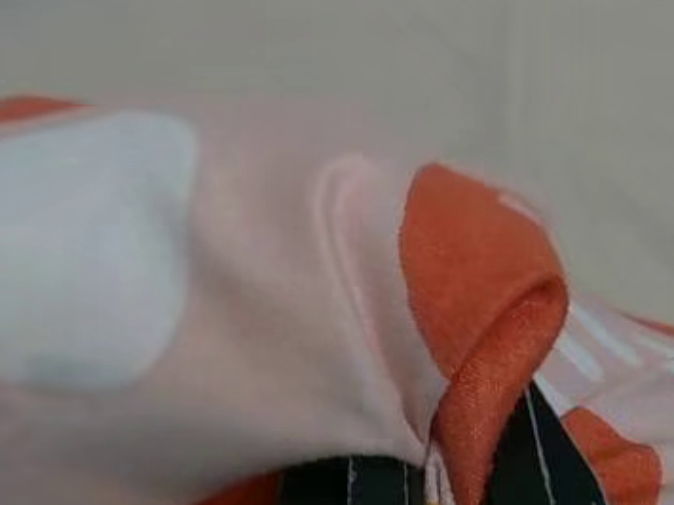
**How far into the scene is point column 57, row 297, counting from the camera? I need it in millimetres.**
Roughly 89 millimetres.

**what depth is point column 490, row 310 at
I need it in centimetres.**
Roughly 8 centimetres.

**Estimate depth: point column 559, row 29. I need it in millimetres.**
Roughly 563 millimetres.

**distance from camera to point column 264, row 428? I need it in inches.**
Roughly 3 inches.

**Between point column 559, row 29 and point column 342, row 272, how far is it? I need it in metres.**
Roughly 0.54 metres.

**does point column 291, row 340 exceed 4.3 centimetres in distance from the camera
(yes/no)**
Yes.

